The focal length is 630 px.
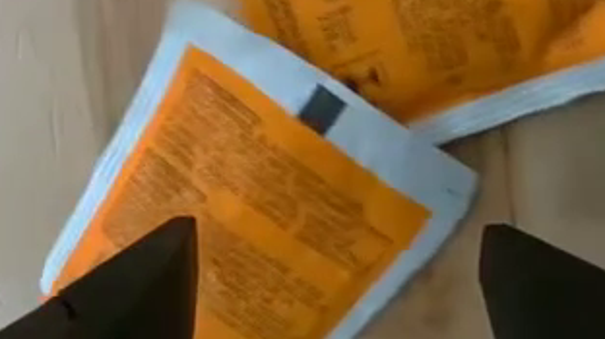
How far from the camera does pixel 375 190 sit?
4.75 inches

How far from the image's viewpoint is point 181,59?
0.409ft

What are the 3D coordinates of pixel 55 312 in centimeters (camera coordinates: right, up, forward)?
(-2.8, -1.6, 7.1)

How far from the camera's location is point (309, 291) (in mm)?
129

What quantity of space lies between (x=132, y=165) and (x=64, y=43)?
3.1 cm

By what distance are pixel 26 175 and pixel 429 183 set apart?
0.090 meters

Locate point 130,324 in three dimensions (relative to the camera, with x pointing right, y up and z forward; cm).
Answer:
(-2.0, -1.8, 7.3)

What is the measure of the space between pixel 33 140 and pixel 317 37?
0.229 ft

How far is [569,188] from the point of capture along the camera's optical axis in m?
0.117

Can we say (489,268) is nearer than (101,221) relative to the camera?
Yes

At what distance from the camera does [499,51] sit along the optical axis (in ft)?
0.365

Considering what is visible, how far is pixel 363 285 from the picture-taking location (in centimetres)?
12.7

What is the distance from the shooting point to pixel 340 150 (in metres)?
0.120

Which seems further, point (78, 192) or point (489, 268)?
point (78, 192)

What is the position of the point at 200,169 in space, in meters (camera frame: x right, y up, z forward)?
(-0.021, 0.000, 0.127)

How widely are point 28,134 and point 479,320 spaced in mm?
105

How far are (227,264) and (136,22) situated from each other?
0.054 meters

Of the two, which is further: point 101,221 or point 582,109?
point 101,221

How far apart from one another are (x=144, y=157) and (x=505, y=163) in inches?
2.82

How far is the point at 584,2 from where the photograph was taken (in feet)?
0.347

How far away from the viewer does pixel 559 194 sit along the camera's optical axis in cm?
11.8
